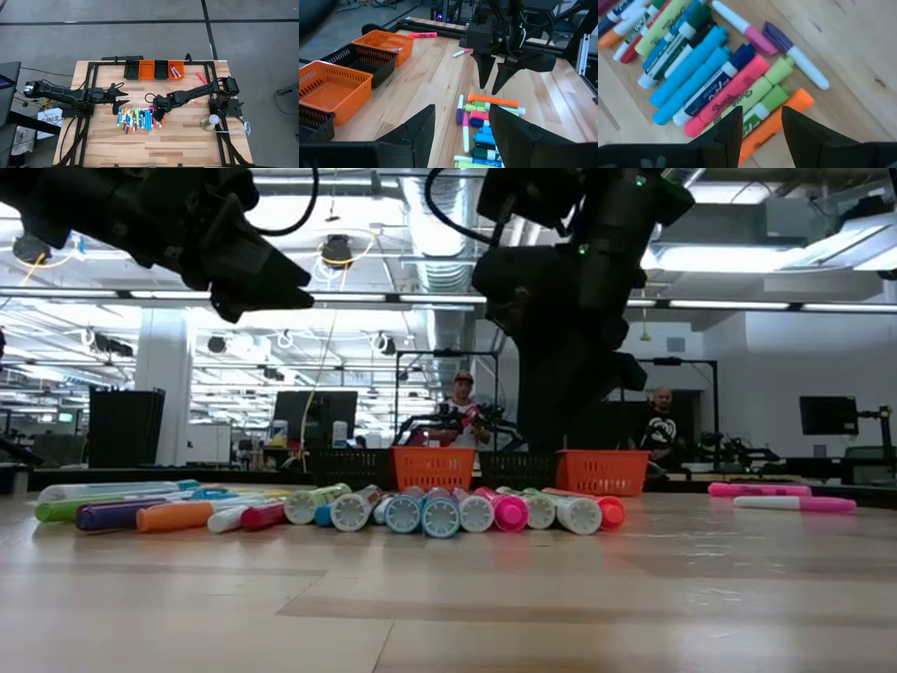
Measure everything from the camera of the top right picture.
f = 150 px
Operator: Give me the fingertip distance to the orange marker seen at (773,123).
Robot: 0.046 m
